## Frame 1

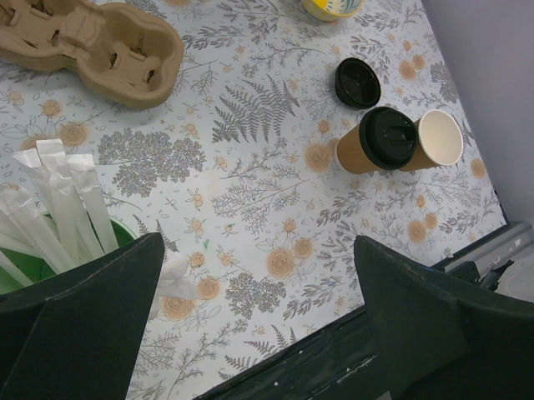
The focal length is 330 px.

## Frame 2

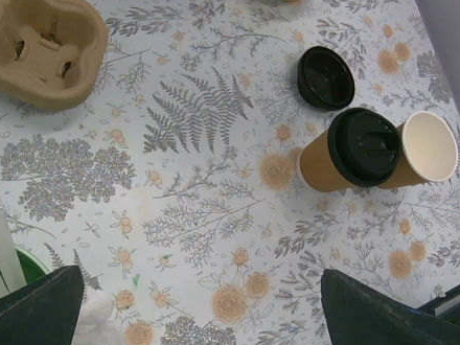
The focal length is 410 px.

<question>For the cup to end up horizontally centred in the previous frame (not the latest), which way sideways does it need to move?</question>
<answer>left</answer>
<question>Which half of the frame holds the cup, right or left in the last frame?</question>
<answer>right</answer>
